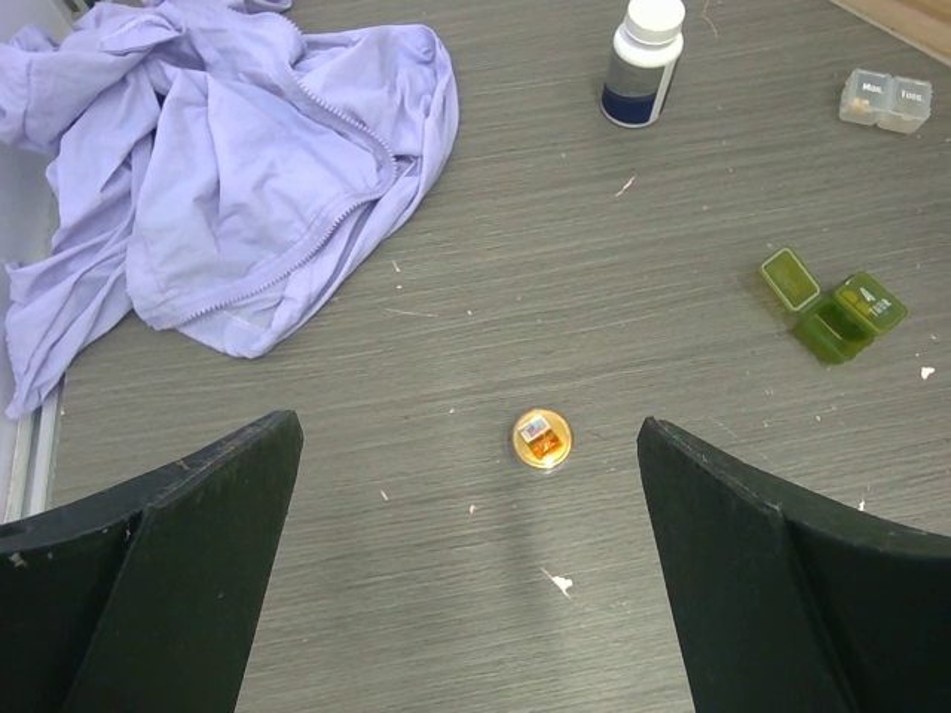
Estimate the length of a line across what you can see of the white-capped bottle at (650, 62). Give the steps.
Real span ≈ 4.5 cm
Opposite edges: (613, 55), (674, 68)
Apparent span = √((674 − 613)² + (68 − 55)²) = 62 px
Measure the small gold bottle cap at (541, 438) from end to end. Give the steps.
Real span ≈ 3.6 cm
Opposite edges: (513, 438), (571, 438)
Apparent span = 571 − 513 = 58 px
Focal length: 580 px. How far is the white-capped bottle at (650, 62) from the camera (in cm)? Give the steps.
Distance from the camera = focal length × real span / apparent span = 580 × 4.5 / 62 = 42.1 cm
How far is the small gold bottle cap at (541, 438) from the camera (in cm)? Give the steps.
Distance from the camera = focal length × real span / apparent span = 580 × 3.6 / 58 = 36.0 cm
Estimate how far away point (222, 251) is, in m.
0.403
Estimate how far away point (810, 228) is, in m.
0.424
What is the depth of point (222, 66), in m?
0.455
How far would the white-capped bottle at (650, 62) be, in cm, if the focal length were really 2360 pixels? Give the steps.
Distance from the camera = focal length × real span / apparent span = 2360 × 4.5 / 62 = 171.3 cm
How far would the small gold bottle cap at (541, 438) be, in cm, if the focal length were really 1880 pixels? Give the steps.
Distance from the camera = focal length × real span / apparent span = 1880 × 3.6 / 58 = 116.7 cm
